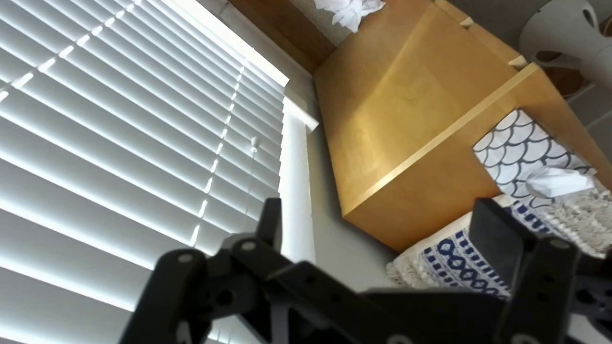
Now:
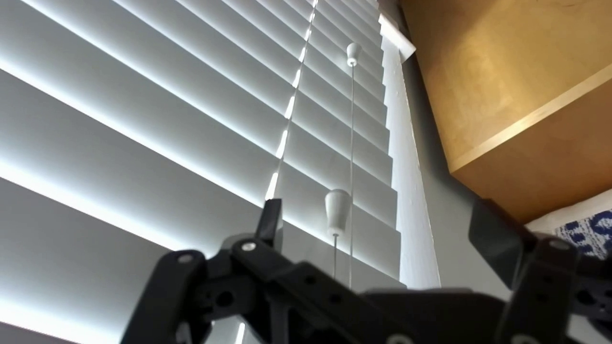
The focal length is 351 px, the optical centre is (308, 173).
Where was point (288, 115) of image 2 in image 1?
[206, 191]
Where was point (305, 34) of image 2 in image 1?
[221, 133]
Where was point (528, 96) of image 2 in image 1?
[387, 161]
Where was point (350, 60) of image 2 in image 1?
[252, 148]
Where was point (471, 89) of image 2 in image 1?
[357, 154]
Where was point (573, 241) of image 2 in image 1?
[429, 262]
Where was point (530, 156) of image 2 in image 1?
[394, 203]
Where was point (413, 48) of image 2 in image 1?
[316, 123]
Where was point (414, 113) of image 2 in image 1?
[318, 173]
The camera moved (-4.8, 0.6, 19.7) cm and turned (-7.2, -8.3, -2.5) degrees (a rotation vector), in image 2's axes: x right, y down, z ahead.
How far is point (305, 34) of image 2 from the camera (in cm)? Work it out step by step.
Match in image 1: (221, 133)
Lens distortion: small
Corrected for the turn = (221, 133) rotated by (7.2, 8.3, 2.5) degrees = (275, 86)
Shift in y = 86 - 34 = 52 px
Pixels from centre = 86 - 173 = -87 px
Depth = (focal length * move down - pixels from centre * move ahead) / shift = (351 * 0.6 - (-87) * 19.7) / 52 = (210.6 - (-1713.9)) / 52 = 1924.5 / 52 = 37.0 cm
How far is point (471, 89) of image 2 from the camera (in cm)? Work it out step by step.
Match in image 1: (357, 154)
Lens distortion: small
Corrected for the turn = (357, 154) rotated by (7.2, 8.3, 2.5) degrees = (413, 111)
Shift in x = 413 - 471 = -58 px
Pixels from centre = 413 - 308 = 105 px
Depth = (focal length * move right - pixels from centre * move ahead) / shift = (351 * (-4.8) - 105 * 19.7) / (-58) = (-1684.8 - 2068.5) / (-58) = -3753.3 / (-58) = 64.7 cm
